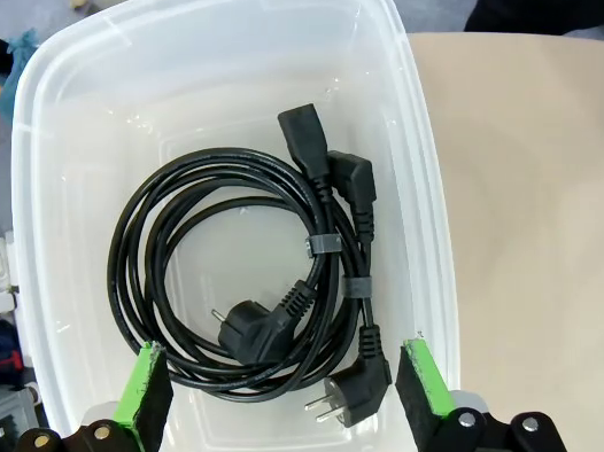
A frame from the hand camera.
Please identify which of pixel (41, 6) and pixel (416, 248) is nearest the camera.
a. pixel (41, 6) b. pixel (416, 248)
b
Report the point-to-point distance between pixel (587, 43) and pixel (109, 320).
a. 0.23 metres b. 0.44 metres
b
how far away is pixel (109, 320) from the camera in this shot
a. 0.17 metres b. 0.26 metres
b
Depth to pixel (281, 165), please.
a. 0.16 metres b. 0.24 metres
b
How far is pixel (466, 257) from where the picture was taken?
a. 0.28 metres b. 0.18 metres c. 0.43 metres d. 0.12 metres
a
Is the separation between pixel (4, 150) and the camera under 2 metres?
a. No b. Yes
b
